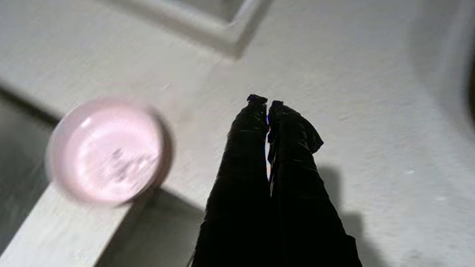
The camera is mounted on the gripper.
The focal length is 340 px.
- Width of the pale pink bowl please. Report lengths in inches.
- 4.9 inches
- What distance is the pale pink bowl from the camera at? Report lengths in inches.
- 14.9 inches
